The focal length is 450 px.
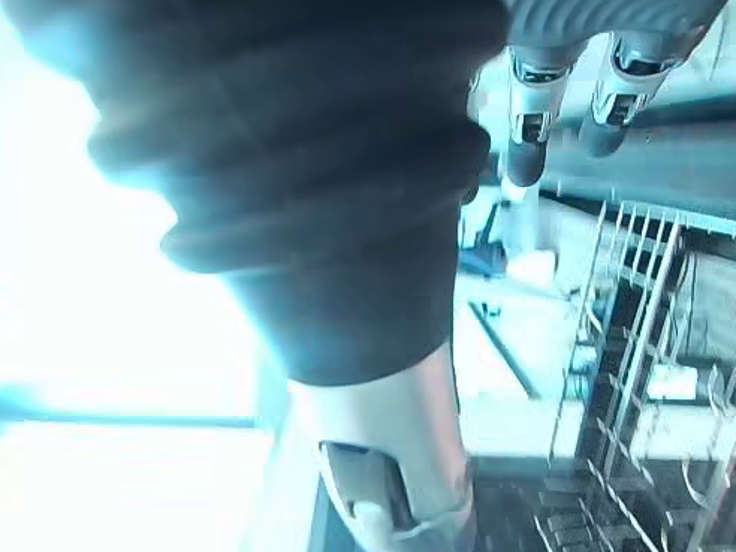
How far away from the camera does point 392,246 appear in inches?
2.52

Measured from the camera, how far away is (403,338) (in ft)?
0.23

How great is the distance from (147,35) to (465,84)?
38 mm

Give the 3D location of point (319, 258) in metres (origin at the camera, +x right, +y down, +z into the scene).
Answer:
(-0.007, -0.002, 0.063)

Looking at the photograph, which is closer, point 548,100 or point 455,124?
point 455,124

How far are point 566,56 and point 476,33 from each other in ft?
0.27

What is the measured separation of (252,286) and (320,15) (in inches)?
1.37

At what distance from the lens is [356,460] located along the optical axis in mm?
79

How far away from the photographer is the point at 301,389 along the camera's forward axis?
7.6 cm

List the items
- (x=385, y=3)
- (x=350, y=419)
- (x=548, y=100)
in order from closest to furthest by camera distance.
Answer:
(x=385, y=3), (x=350, y=419), (x=548, y=100)

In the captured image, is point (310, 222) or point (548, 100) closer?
point (310, 222)

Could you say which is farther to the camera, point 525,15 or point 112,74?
point 525,15

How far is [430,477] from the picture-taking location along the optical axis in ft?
0.27

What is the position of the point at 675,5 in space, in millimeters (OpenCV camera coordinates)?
(60, -53, 89)

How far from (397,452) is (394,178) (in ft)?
0.16

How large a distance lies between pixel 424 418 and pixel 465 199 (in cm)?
4.0

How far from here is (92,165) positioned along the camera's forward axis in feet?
0.19

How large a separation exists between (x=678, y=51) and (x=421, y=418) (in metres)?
0.12

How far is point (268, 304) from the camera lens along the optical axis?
0.07 meters

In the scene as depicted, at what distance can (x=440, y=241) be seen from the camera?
6.8cm

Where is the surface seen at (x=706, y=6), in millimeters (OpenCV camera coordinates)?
(68, -54, 91)

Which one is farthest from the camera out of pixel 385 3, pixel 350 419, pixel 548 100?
pixel 548 100

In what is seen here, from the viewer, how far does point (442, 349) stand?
0.08 metres
